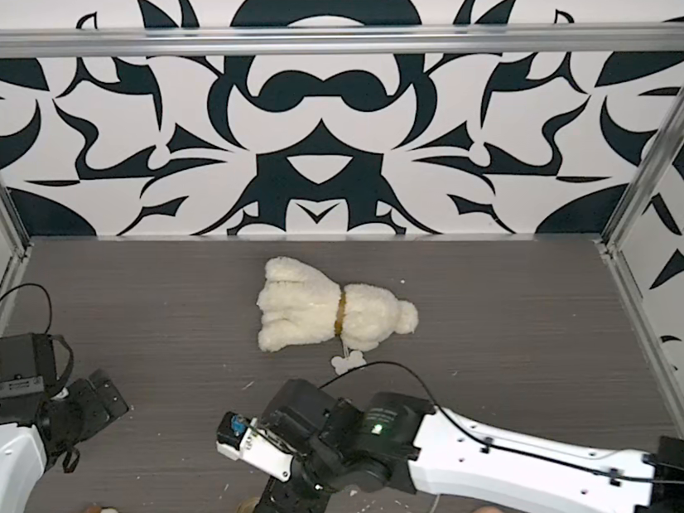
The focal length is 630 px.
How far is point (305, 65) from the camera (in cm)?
99.6
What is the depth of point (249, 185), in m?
1.186
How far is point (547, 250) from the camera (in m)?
1.251
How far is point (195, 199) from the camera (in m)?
1.202
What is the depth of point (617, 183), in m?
1.189
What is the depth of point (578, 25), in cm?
94.8
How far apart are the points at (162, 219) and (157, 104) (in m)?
0.251
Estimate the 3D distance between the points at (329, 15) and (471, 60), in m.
0.241
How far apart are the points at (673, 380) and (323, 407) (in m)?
0.801
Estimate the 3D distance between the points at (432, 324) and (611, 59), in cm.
50.5
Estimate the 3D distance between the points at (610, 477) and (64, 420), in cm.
55.5
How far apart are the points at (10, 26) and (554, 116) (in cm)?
89.0
